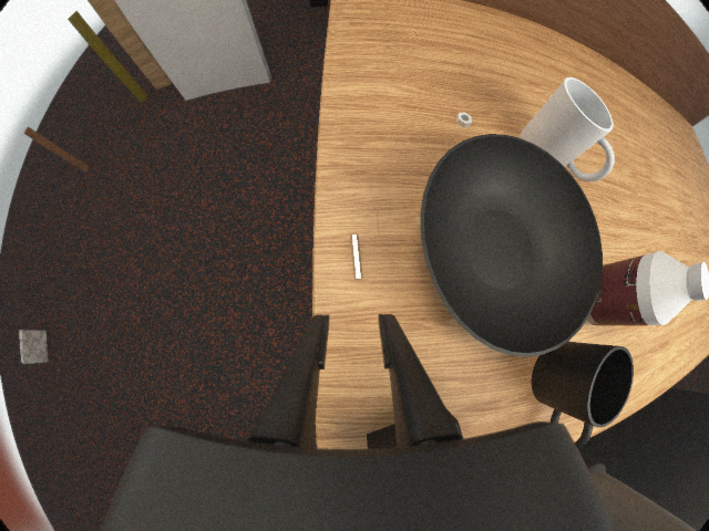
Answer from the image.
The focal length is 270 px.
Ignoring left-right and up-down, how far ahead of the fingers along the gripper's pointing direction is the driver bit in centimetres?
10.7
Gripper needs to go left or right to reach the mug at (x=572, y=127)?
right
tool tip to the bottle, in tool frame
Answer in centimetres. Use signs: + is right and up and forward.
+24.4, +0.5, -0.1
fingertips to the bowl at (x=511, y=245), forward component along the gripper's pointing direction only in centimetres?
11.5
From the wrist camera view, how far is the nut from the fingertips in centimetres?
27.2
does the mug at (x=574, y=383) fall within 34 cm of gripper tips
yes
